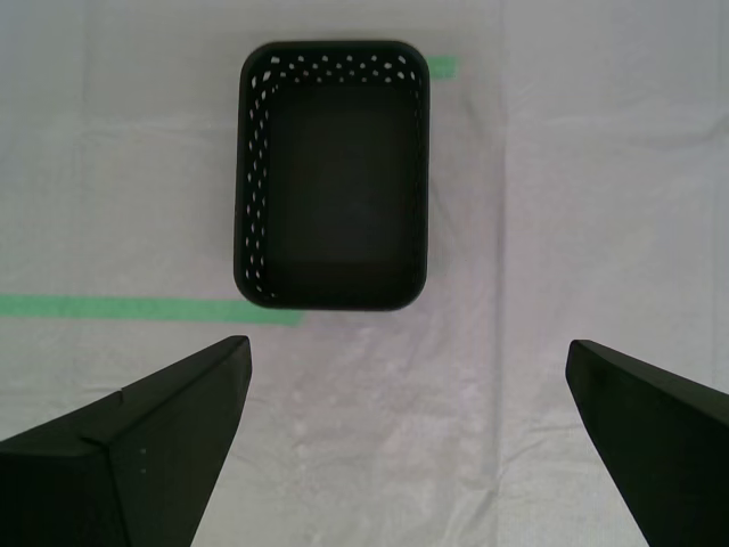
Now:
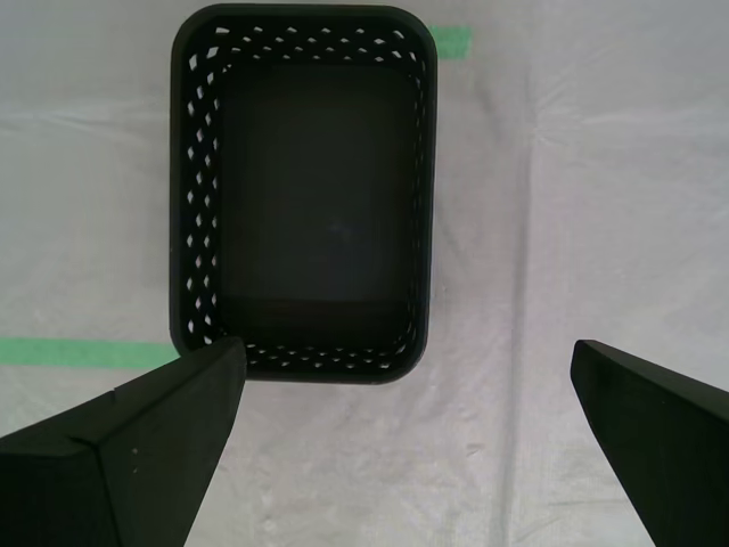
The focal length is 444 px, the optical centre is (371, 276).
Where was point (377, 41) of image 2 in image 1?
[386, 66]
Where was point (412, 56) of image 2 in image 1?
[412, 75]
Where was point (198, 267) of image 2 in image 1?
[253, 232]
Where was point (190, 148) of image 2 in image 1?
[250, 142]
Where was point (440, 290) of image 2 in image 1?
[438, 253]
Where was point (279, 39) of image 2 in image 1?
[315, 65]
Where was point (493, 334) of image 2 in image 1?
[481, 288]
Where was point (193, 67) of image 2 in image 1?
[253, 86]
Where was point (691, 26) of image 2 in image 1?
[622, 53]
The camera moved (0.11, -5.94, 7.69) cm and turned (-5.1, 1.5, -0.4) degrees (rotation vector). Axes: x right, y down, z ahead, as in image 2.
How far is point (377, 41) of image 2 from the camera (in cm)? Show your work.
Match in image 1: (386, 66)
Lens distortion: small
Without the rotation = (386, 66) rotated by (5.1, -1.5, 0.4) degrees = (376, 16)
Shift in y = 16 − 41 = -25 px
Pixels from centre = 16 − 276 = -260 px
Depth = (focal length × move down − pixels from centre × move ahead) / shift = (444 × (-5.94) − (-260) × 7.69) / (-25) = (-2637.36 − (-1999.4)) / (-25) = -637.96 / (-25) = 25.5 cm
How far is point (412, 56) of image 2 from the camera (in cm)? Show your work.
Match in image 1: (412, 75)
Lens distortion: small
Without the rotation = (412, 75) rotated by (5.1, -1.5, 0.4) degrees = (404, 26)
Shift in y = 26 − 56 = -30 px
Pixels from centre = 26 − 276 = -250 px
Depth = (focal length × move down − pixels from centre × move ahead) / shift = (444 × (-5.94) − (-250) × 7.69) / (-30) = (-2637.36 − (-1922.5)) / (-30) = -714.86 / (-30) = 23.8 cm
